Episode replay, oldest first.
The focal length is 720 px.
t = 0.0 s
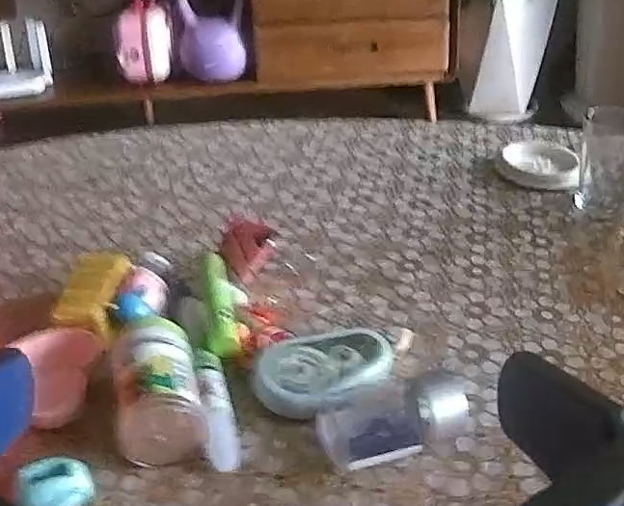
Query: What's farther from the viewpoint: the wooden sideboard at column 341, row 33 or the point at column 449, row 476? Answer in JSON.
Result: {"result": "wooden sideboard at column 341, row 33"}
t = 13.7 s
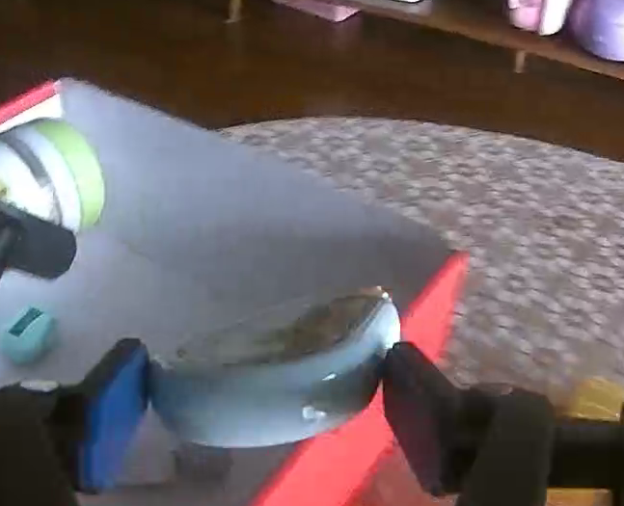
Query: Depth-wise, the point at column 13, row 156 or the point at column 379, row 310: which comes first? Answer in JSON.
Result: {"result": "point at column 379, row 310"}
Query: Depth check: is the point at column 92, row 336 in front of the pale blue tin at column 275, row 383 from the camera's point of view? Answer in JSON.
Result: {"result": false}
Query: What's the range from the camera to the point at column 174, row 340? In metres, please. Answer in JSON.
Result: {"result_m": 0.41}
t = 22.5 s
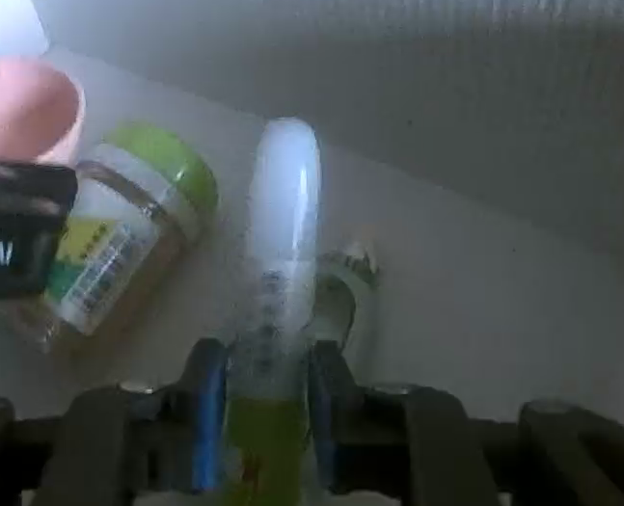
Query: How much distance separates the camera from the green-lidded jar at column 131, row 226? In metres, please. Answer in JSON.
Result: {"result_m": 0.21}
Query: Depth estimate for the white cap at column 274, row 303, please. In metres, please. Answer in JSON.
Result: {"result_m": 0.14}
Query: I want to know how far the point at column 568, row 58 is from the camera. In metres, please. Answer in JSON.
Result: {"result_m": 0.17}
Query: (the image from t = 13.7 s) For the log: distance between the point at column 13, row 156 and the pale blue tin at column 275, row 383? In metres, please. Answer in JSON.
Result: {"result_m": 0.14}
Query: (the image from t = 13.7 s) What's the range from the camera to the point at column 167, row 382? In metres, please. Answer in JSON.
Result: {"result_m": 0.13}
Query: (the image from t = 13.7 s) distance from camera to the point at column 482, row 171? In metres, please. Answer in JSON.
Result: {"result_m": 0.57}
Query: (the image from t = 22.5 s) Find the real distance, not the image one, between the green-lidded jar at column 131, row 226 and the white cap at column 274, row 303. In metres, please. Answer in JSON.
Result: {"result_m": 0.09}
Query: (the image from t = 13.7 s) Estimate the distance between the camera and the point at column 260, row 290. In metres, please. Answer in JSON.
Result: {"result_m": 0.41}
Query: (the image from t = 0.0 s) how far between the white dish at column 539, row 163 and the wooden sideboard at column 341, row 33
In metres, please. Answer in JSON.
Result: {"result_m": 1.21}
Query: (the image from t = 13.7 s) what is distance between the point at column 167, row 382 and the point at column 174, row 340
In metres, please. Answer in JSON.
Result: {"result_m": 0.28}
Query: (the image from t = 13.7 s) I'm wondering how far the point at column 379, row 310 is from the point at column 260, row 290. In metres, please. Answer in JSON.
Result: {"result_m": 0.28}
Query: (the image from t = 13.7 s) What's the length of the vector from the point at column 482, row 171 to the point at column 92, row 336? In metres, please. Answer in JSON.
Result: {"result_m": 0.33}
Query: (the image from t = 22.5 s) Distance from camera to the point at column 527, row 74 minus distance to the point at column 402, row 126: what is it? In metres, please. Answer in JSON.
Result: {"result_m": -0.05}
